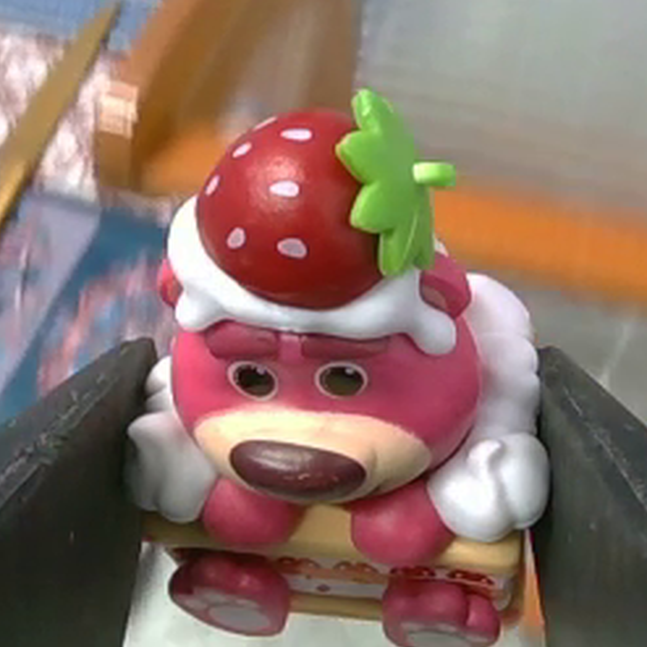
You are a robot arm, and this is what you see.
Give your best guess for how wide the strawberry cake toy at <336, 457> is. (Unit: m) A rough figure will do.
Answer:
0.05
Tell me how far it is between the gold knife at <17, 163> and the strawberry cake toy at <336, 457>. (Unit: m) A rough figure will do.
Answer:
0.39
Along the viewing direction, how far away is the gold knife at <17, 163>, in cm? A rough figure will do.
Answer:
47
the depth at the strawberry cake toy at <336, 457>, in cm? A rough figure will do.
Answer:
11
